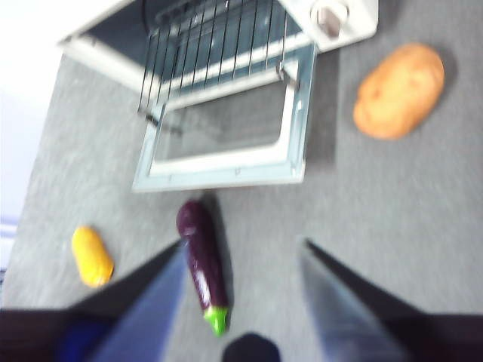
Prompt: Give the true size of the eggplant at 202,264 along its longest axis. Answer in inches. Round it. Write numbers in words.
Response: Seven inches

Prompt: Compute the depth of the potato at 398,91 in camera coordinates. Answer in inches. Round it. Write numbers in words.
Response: Twelve inches

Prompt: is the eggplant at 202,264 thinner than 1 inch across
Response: No

